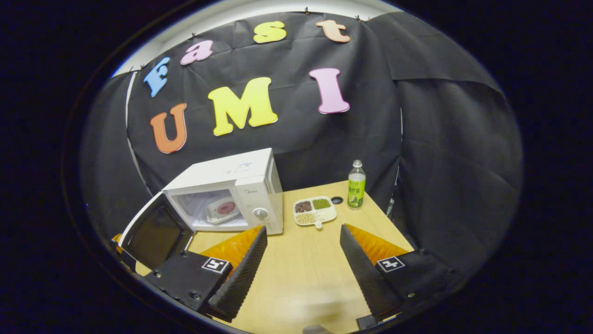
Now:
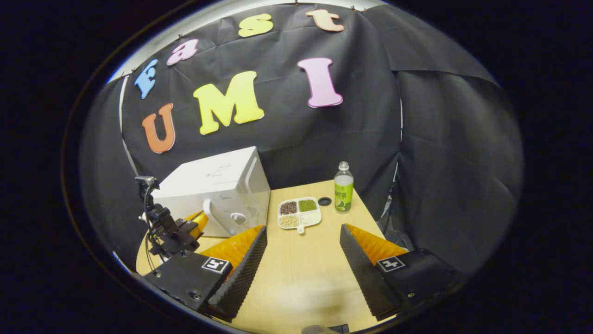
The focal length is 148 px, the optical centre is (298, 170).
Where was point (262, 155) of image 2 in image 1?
[276, 157]
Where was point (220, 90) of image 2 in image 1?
[236, 94]
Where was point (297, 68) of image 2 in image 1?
[309, 77]
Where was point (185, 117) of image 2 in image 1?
[198, 118]
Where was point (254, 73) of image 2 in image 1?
[268, 79]
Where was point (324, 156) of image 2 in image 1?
[332, 160]
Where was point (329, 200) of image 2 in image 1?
[340, 199]
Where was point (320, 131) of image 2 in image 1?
[330, 136]
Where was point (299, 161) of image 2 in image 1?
[309, 164]
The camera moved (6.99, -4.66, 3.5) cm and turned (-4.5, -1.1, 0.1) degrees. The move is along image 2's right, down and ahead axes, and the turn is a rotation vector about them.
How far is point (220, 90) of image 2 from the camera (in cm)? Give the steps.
Match in image 1: (236, 94)
Lens distortion: too large to triangulate
Depth by eye ≈ 53.4 cm
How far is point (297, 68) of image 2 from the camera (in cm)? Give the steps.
Match in image 1: (309, 77)
Lens distortion: too large to triangulate
Depth by eye ≈ 52.1 cm
